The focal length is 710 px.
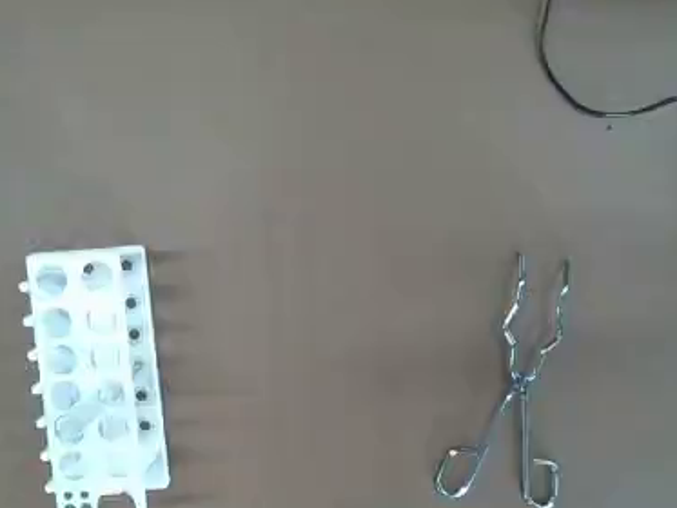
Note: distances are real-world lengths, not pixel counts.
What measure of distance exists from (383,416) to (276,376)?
10.3cm

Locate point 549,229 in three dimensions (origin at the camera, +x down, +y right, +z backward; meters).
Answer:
(-0.020, 0.180, -0.625)

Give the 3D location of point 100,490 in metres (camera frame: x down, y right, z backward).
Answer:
(0.182, -0.183, -0.517)

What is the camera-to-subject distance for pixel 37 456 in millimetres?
611

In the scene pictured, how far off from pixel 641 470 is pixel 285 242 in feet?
1.263

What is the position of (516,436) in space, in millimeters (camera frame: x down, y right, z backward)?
(165, 160, -635)

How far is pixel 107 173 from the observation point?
60.0 cm

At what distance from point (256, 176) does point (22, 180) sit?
0.662ft

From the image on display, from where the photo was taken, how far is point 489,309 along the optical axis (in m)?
0.626

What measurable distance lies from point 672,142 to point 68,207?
1.701 feet

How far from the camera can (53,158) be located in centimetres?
59.7

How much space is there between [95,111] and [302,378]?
29.0 cm

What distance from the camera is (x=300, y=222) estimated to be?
2.007 feet

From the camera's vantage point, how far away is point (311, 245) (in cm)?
61.4

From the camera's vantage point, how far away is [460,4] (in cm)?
60.9

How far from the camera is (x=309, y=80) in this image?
23.83 inches

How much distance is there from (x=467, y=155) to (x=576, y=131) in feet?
0.307

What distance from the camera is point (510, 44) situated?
61.3 centimetres
